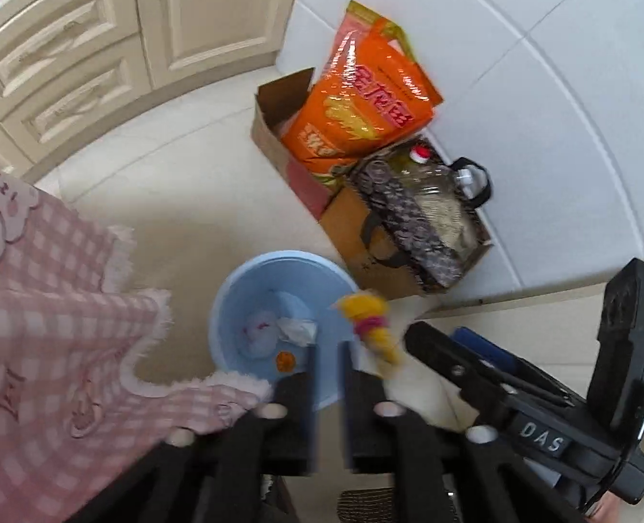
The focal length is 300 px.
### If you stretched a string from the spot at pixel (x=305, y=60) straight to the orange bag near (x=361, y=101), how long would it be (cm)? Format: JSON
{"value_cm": 34.0}

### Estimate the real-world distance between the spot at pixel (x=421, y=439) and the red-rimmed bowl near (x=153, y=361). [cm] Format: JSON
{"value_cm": null}

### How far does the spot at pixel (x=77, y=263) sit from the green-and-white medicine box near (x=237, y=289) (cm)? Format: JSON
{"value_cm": null}

